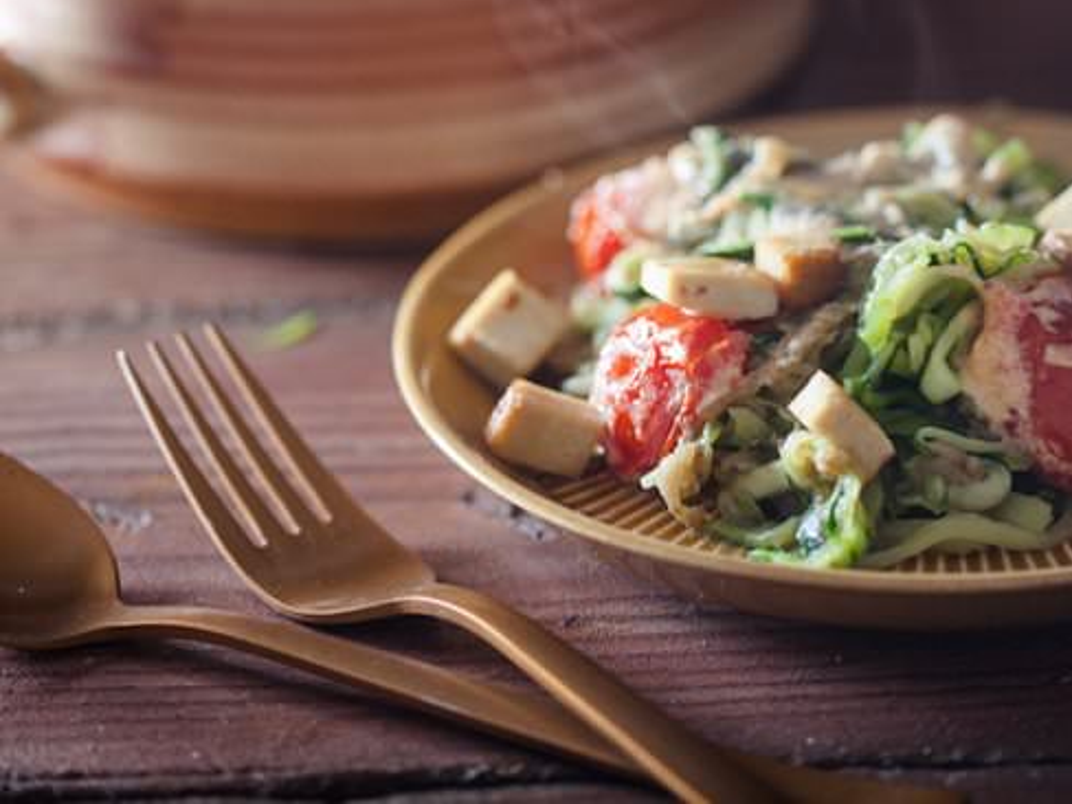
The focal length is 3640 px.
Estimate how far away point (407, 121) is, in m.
0.59
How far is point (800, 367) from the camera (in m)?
0.49
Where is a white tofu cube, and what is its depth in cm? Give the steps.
Position in the image: (710, 286)
Edge pixels: (642, 273), (776, 299)
Size in the image = sqrt((776 - 642)^2 + (299 - 273)^2) = 136 px
True size ≈ 1.8 cm
Depth = focal length * true size / size in the image = 3640 * 1.8 / 136 = 48.2 cm
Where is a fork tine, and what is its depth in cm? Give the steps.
Position in the image: (187, 471)
Edge pixels: (117, 354), (244, 563)
Size in the image = sqrt((244 - 117)^2 + (563 - 354)^2) = 245 px
True size ≈ 3.3 cm
Depth = focal length * true size / size in the image = 3640 * 3.3 / 245 = 49.0 cm
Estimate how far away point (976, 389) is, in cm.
47.7
